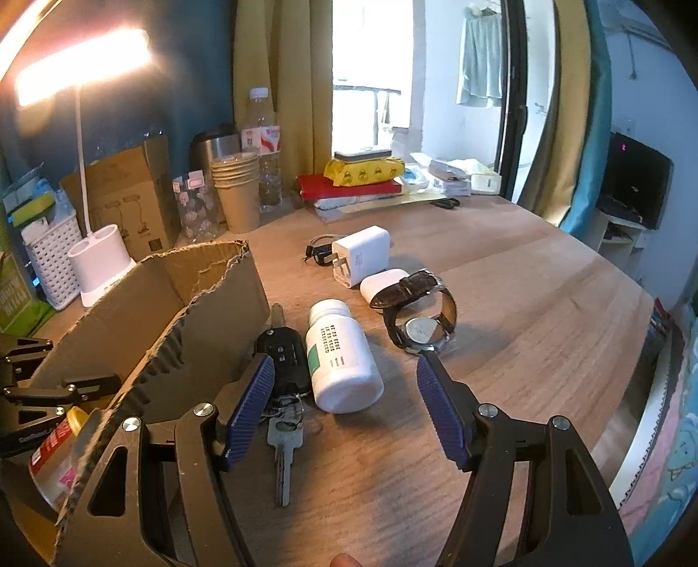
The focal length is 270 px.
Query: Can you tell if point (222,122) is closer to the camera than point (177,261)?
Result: No.
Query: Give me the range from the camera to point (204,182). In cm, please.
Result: About 32.6 centimetres.
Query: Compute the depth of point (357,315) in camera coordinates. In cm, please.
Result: About 24.2 centimetres.
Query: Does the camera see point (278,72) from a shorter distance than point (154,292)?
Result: No.
